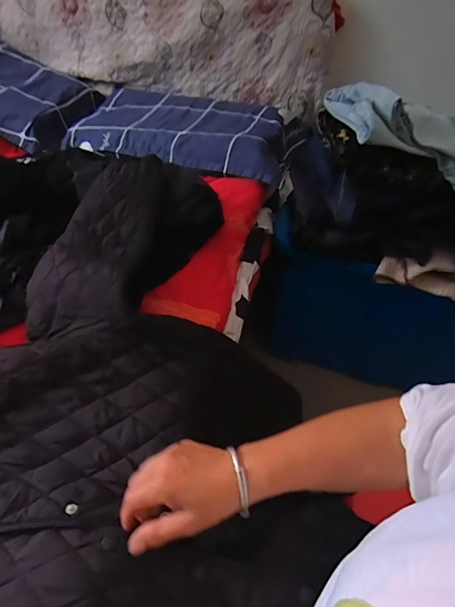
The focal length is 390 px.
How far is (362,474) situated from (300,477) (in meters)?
0.062

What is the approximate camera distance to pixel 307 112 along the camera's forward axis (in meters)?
1.164

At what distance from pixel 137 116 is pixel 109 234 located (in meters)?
0.595

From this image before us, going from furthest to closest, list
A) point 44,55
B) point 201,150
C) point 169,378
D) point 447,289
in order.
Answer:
point 44,55 → point 201,150 → point 447,289 → point 169,378

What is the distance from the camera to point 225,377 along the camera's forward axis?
0.557m

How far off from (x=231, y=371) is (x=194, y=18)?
99.4cm

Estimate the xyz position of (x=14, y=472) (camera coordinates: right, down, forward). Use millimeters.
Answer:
(-231, 183, 420)

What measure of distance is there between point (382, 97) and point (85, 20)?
37.26 inches

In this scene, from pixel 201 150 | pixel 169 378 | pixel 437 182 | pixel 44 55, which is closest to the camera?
pixel 169 378

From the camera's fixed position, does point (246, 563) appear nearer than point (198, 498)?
No

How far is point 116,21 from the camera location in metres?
1.111

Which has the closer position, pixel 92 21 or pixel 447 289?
pixel 447 289

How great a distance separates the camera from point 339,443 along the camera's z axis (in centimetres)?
37.8

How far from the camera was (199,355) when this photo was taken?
0.555 metres

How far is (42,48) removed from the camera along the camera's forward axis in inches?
48.44

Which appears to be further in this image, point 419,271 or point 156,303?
point 419,271

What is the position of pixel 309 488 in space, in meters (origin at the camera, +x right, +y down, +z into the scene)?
(0.081, 0.181, 0.381)

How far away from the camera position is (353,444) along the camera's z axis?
0.377 meters

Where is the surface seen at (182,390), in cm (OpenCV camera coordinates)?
(-5.9, 11.4, 51.1)

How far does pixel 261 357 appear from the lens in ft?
3.767

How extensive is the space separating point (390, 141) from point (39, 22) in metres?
1.130

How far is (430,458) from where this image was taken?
33.2 centimetres

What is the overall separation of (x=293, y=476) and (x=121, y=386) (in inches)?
9.50
